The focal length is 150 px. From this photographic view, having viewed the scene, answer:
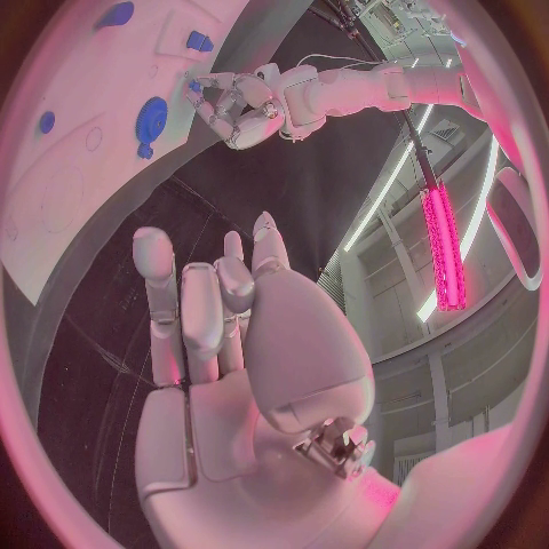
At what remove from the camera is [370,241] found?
2.79 m

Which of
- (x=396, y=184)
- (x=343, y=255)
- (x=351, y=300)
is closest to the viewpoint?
(x=351, y=300)

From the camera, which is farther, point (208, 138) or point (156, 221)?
point (156, 221)

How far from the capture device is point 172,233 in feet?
2.39

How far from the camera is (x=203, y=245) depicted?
0.85 meters

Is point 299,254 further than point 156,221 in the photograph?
Yes

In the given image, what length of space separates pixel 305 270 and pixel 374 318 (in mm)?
1865

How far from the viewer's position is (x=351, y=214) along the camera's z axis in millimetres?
1085

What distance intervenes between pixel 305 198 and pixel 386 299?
7.524 ft

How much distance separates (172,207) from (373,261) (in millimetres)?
3227

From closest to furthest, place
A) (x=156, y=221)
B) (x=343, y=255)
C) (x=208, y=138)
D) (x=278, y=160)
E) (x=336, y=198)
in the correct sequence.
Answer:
(x=208, y=138) → (x=156, y=221) → (x=278, y=160) → (x=336, y=198) → (x=343, y=255)

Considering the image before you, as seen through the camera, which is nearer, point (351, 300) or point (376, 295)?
point (351, 300)

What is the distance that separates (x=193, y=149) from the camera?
36.0 cm

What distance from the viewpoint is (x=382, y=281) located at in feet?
7.78

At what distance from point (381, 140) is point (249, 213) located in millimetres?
1118

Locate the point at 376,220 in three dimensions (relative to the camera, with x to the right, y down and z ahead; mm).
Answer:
(2288, -907, 2756)

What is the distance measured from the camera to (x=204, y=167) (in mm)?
773

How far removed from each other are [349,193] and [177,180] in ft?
3.82

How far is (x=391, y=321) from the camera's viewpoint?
1.98 meters

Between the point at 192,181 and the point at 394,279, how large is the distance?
3043mm

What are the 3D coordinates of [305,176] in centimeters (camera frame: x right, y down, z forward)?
(23.3, -49.3, 89.7)

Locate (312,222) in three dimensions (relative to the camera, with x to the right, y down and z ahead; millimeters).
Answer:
(311, -291, 1057)

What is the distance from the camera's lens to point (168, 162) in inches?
10.81
